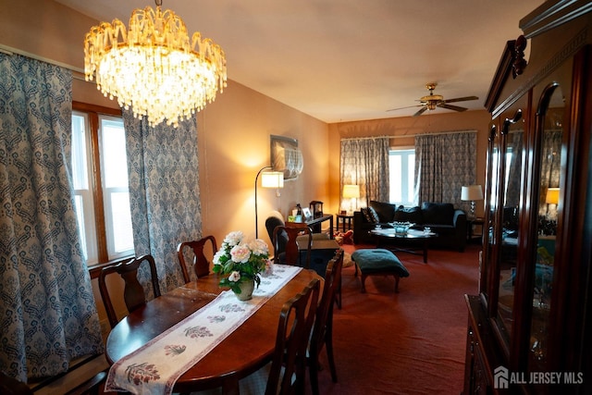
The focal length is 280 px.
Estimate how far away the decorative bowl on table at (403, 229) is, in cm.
488.3
